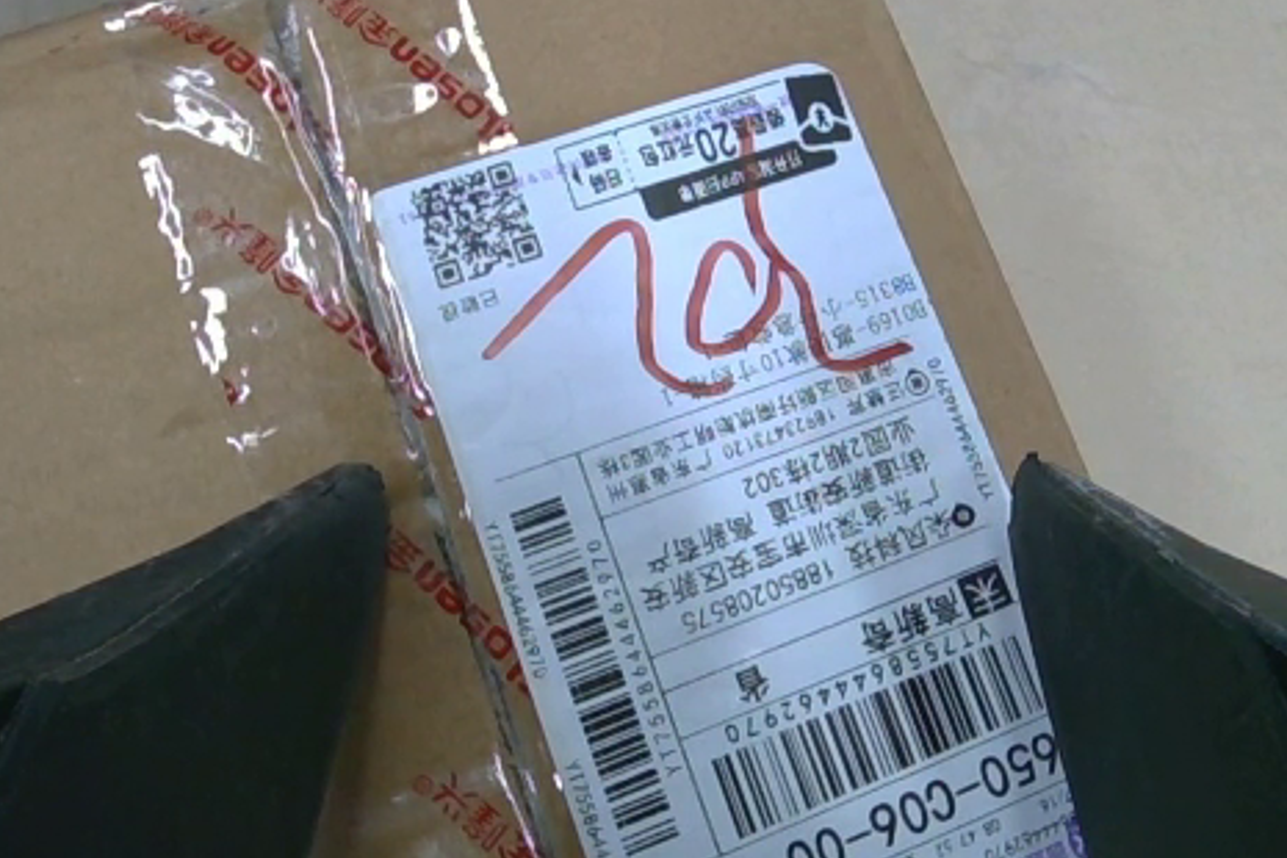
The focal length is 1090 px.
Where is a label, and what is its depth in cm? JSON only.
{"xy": [737, 491], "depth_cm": 15.7}
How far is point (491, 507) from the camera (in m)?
0.153
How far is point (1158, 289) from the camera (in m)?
0.369
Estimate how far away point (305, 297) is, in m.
0.157
